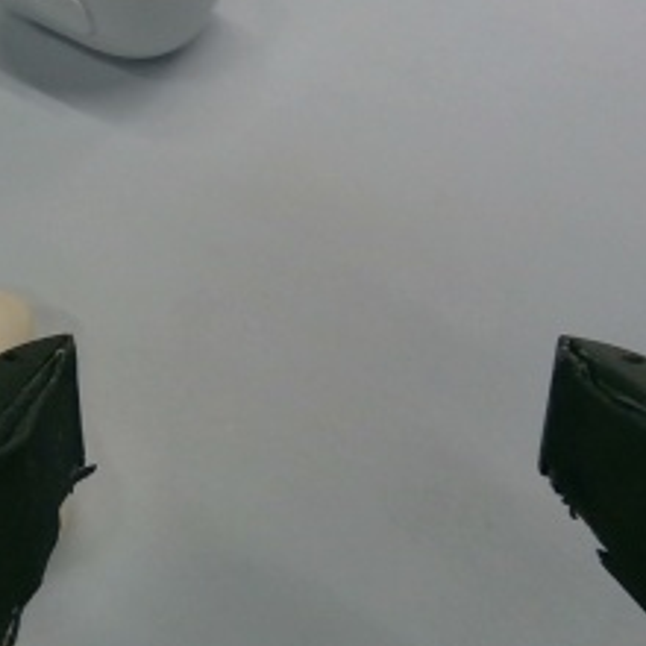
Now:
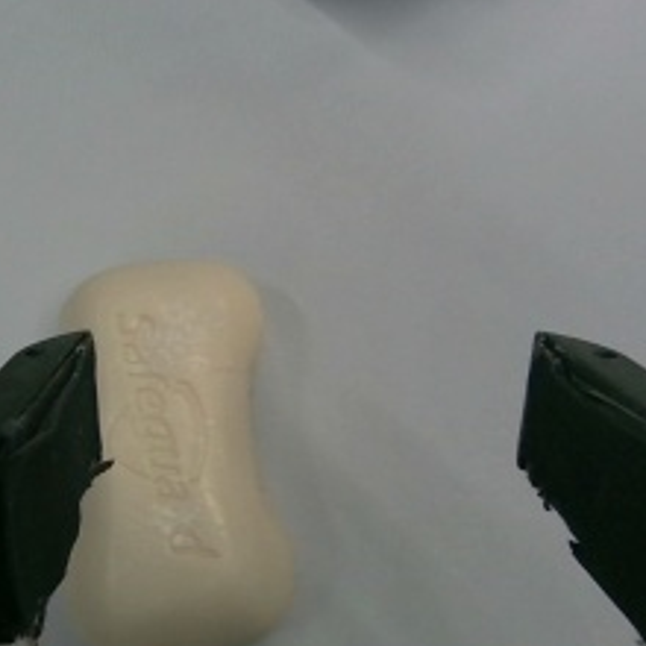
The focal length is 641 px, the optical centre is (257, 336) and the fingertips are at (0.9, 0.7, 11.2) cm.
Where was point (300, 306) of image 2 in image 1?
[76, 317]
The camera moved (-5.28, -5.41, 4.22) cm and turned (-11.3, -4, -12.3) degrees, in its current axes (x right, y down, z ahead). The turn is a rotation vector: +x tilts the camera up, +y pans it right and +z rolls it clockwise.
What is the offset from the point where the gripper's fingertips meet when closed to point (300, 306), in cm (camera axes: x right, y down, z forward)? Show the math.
Same point in image 1: (76, 317)
Lens distortion: small
Corrected for the turn = (76, 317) rotated by (11.3, 4, 12.3) degrees = (140, 156)
Disparity in x = 140 - 300 = -160 px
Pixels from centre = 140 - 257 = -117 px
Depth = (focal length × move right - pixels from centre × move ahead) / disparity = (641 × (-5.28) - (-117) × 4.22) / (-160) = (-3384.48 - (-493.74)) / (-160) = -2890.74 / (-160) = 18.1 cm
Right of the camera = (x - centre x) × depth / focal length = (300 - 257) × 18.1 / 641 = 1.2 cm
Down from the camera = (y - centre y) × depth / focal length = (306 - 336) × 18.1 / 641 = -0.8 cm
Offset = (right, down, depth) - fingertips = (1.2, -0.8, 18.1) - (0.9, 0.7, 11.2) = (0.3, -1.5, 6.9) cm
Would closing now pinch that exact spot? no
